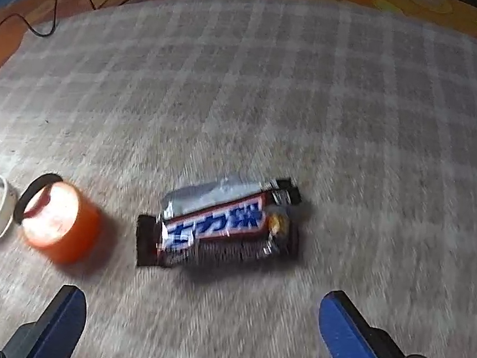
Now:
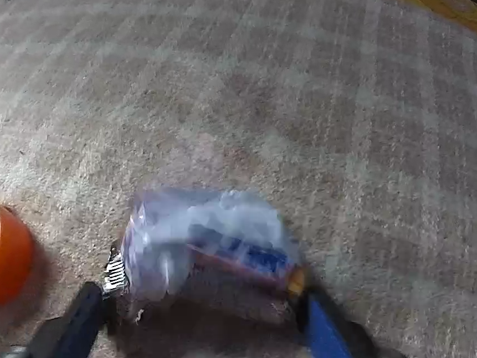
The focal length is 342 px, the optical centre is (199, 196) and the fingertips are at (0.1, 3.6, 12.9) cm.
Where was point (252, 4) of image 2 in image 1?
[249, 28]
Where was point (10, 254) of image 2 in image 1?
[81, 224]
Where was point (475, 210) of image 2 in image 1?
[430, 162]
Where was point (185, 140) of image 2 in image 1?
[206, 134]
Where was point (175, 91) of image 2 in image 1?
[196, 101]
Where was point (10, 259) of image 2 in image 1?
[81, 227]
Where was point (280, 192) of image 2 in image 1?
[274, 161]
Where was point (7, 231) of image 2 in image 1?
[83, 203]
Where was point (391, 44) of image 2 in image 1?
[360, 46]
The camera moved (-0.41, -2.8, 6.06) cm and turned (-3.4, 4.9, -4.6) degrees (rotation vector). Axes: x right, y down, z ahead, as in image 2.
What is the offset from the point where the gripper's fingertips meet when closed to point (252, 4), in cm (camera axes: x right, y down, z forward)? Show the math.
Same point in image 1: (249, 28)
Lens distortion: large, but it has little effect on this depth
Corrected for the turn = (249, 28) rotated by (3.4, -4.9, 4.6) degrees = (235, 8)
Disparity in x = 235 - 252 = -17 px
Pixels from centre = 235 - 199 = 36 px
Depth = (focal length * move right - pixels from centre * move ahead) / disparity = (342 * (-0.41) - 36 * 6.06) / (-17) = (-140.22 - 218.16) / (-17) = -358.38 / (-17) = 21.1 cm
Right of the camera ≈ 3.8 cm
Down from the camera ≈ -13.5 cm
Offset = (right, down, depth) - fingertips = (3.8, -13.5, 21.1) - (0.1, 3.6, 12.9) = (3.7, -17.1, 8.2) cm
Would the fingertips close on that exact spot? no
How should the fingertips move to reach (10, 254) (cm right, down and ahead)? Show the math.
Same point in image 1: (81, 224)
Lens distortion: too large to triangulate
Depth by eye ≈ 12.2 cm
Right of the camera ≈ -7.6 cm
Down from the camera ≈ 2.3 cm
Offset = (right, down, depth) - fingertips = (-7.6, 2.3, 12.2) - (0.1, 3.6, 12.9) = (-7.7, -1.3, -0.7) cm
Would the fingertips close on that exact spot? no
